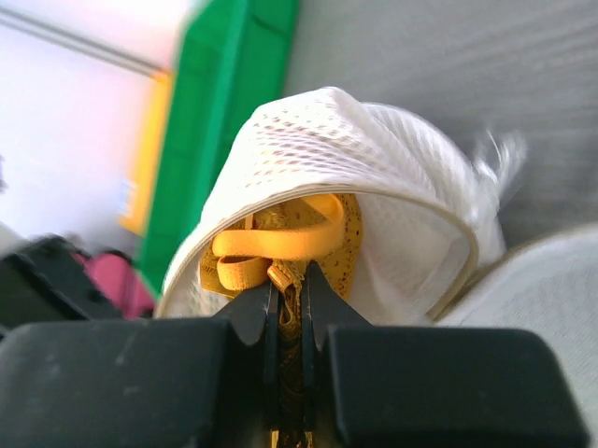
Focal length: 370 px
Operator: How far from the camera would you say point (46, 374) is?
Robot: about 3.2 cm
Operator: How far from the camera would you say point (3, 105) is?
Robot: about 62.8 cm
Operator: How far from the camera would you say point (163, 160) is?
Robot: about 52.4 cm
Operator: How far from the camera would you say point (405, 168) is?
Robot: about 13.9 cm
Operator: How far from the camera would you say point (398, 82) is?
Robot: about 24.1 cm
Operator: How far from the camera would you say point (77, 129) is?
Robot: about 69.2 cm
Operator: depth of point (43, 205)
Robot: about 68.0 cm
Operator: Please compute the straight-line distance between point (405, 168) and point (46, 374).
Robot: about 12.9 cm
